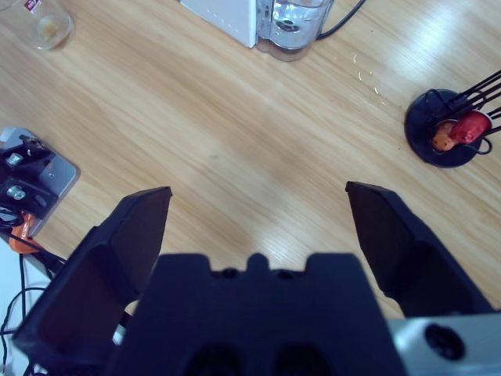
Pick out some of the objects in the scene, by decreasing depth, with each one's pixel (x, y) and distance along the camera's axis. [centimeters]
- clear glass cup: [43, 24], 32.2 cm
- metal mounting plate: [61, 175], 29.8 cm
- white coffee machine: [283, 29], 27.6 cm

